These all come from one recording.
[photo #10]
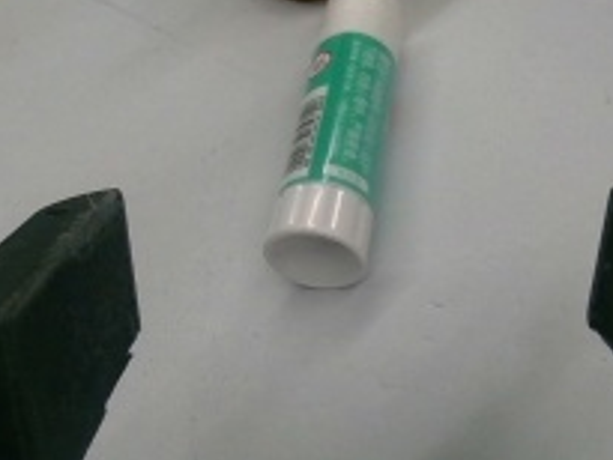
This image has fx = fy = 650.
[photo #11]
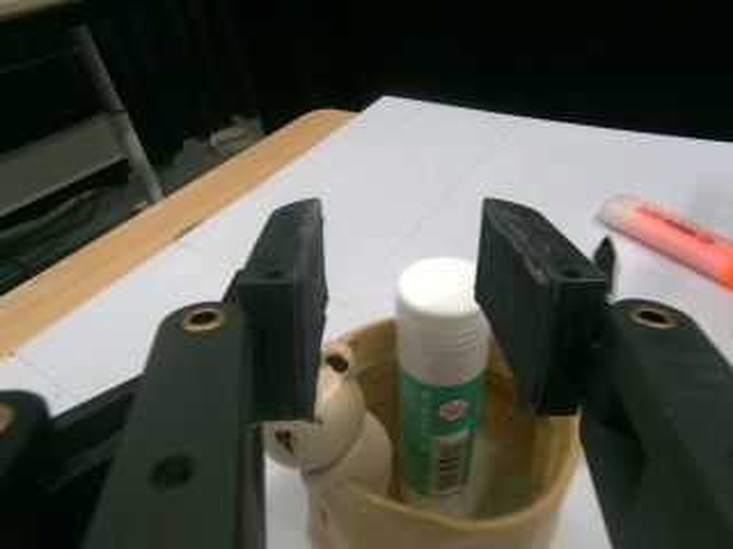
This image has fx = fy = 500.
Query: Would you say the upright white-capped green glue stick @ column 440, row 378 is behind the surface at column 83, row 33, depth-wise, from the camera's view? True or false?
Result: False.
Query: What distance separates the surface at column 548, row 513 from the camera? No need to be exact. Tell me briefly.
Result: It's about 4 inches away.
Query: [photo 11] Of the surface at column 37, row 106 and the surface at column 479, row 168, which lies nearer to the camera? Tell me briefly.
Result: the surface at column 479, row 168
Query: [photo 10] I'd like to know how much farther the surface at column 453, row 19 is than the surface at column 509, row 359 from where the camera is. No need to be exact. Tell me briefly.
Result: 3 inches, approximately.
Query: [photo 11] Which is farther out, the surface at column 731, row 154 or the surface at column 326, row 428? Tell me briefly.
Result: I think the surface at column 731, row 154.
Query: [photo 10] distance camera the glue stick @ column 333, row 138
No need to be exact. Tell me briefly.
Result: Its depth is about 6 inches.
